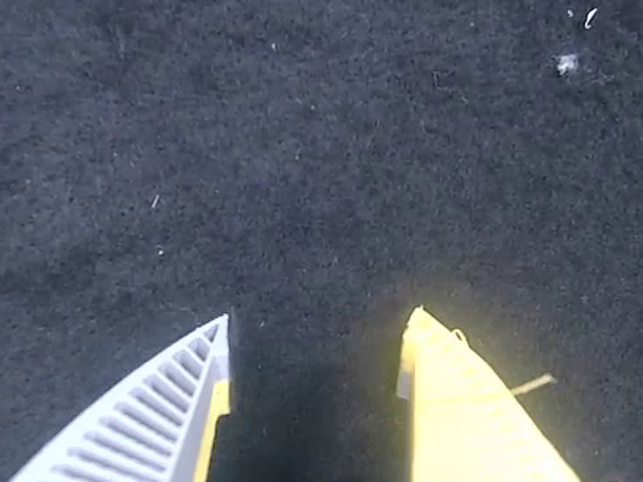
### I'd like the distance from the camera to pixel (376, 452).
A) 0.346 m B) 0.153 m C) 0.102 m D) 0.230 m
B

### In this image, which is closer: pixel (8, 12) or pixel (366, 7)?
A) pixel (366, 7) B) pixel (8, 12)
B

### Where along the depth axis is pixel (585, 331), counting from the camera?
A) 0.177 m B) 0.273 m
A

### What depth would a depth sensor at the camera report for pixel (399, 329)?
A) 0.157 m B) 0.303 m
A

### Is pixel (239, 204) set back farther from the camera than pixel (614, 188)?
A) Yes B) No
B

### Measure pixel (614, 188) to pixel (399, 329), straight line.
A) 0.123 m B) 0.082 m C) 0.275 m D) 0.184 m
B

